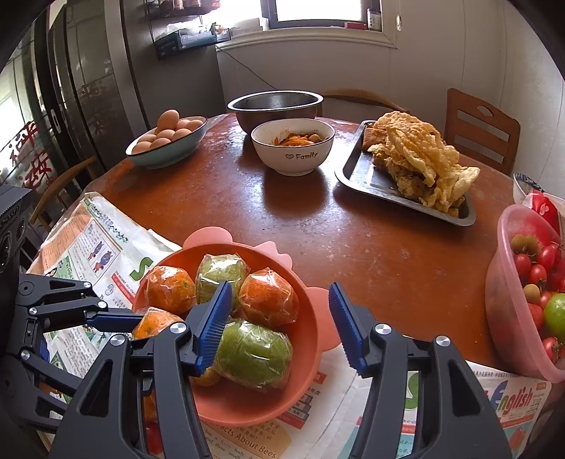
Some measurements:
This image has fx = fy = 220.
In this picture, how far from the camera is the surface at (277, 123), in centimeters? 30.9 centimeters.
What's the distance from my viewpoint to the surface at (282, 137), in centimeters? 32.5 centimeters.
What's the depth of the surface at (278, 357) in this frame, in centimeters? 10.8 centimeters.
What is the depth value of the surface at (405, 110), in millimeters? 712 millimeters.
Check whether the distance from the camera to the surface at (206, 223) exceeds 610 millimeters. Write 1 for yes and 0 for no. 0
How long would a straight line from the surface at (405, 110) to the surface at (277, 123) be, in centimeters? 77.2 centimeters.
